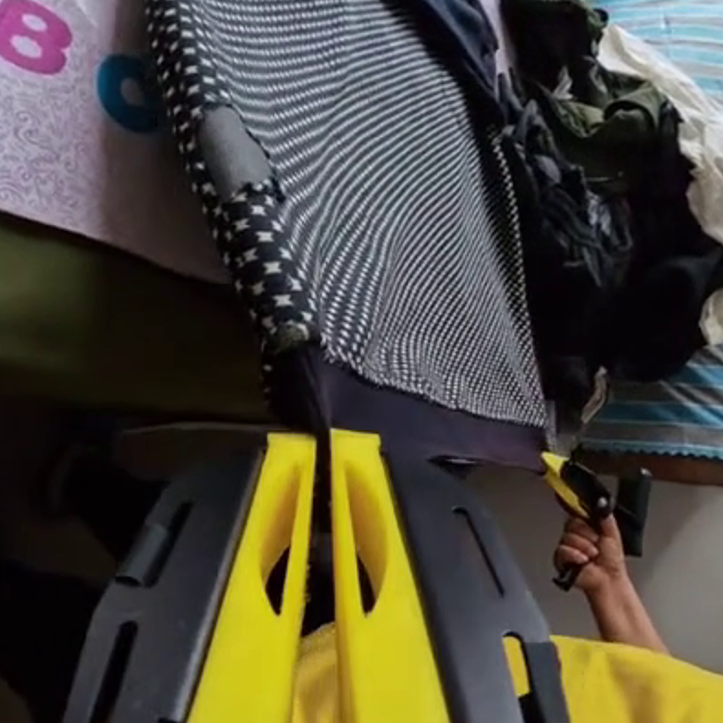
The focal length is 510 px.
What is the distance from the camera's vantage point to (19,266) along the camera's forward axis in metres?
0.209

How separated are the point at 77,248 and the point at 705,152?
153.9 cm

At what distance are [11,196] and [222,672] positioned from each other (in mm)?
235

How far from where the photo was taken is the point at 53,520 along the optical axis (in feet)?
2.863

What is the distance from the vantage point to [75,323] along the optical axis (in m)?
0.240

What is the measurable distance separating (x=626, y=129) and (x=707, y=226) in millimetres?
406

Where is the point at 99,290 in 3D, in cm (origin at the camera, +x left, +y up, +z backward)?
(13.6, 4.1, -24.9)

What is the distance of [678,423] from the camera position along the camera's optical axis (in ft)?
5.758

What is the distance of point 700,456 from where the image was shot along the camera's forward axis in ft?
5.558

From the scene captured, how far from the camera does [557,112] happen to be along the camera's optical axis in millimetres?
1137

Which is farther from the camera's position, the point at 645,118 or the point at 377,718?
the point at 645,118

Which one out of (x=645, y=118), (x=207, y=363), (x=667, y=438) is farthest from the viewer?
(x=667, y=438)

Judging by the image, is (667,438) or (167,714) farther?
(667,438)

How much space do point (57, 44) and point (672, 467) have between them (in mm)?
2123

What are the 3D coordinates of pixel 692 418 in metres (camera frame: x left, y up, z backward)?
(-1.260, -0.168, -1.734)

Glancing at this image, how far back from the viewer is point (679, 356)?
4.840 ft

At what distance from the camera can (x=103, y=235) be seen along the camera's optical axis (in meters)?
0.244

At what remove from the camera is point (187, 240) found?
293mm

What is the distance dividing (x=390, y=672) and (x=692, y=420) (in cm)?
209.0

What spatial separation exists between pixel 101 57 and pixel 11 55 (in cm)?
5.4

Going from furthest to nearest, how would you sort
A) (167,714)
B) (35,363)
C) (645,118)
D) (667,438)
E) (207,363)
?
(667,438) → (645,118) → (207,363) → (35,363) → (167,714)

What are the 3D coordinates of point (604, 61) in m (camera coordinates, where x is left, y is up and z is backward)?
(-0.669, 0.829, -1.218)

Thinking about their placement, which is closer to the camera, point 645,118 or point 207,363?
point 207,363
